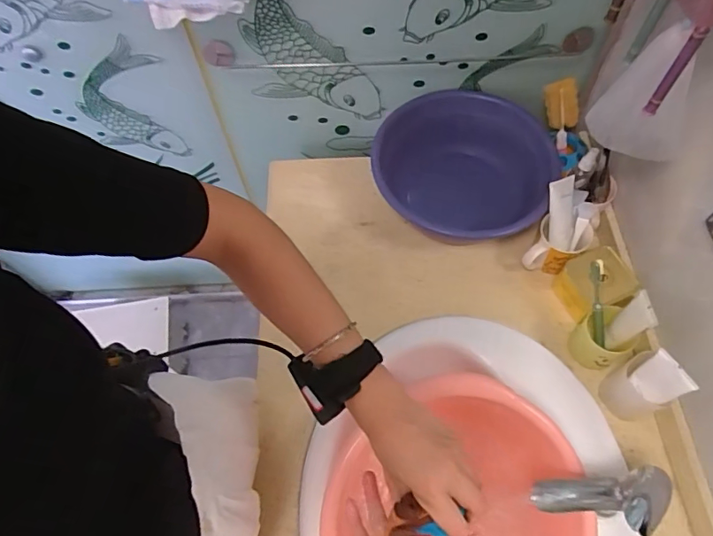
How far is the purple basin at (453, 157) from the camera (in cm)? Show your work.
Opposite edges: (370, 163), (560, 164)
Real size ≈ 35.2 cm
Size in pixels = √((560 − 370)² + (164 − 163)²) = 190 px
Focal length ≈ 500 px
Depth = focal length × real size / size in pixels = 500 × 35.2 / 190 = 92.6 cm
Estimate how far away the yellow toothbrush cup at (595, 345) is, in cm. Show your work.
Opposite edges: (580, 366), (637, 337)
Real size ≈ 9.7 cm
Size in pixels = √((637 − 580)² + (366 − 337)²) = 64 px
Depth = focal length × real size / size in pixels = 500 × 9.7 / 64 = 75.8 cm
